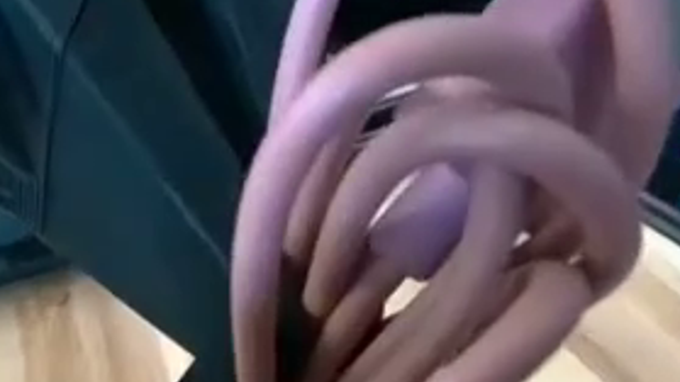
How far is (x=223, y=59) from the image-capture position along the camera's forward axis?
0.284ft

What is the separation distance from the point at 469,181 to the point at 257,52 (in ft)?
0.102

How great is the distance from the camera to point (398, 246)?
0.069 meters

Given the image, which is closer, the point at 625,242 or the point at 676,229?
the point at 625,242

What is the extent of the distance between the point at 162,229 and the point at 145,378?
370mm

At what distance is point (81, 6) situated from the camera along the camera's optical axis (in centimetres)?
7.8

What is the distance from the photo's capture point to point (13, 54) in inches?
3.53

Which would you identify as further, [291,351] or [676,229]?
[676,229]

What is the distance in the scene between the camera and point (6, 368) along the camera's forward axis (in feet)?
1.466

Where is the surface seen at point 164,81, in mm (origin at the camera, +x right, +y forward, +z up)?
(-17, 78, 11)

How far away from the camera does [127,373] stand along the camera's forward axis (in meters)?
0.427

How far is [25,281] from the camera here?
20.99 inches

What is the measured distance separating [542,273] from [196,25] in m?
0.048

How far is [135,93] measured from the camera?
0.076 meters

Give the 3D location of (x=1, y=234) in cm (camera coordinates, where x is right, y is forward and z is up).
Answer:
(-24.4, 53.9, -3.0)

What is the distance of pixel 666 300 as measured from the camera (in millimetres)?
425

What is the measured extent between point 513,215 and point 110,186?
0.128ft

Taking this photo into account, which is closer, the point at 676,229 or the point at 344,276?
the point at 344,276

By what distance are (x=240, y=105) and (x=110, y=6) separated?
0.054ft

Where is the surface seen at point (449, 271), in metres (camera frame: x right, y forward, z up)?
(0.009, 0.067, -0.007)
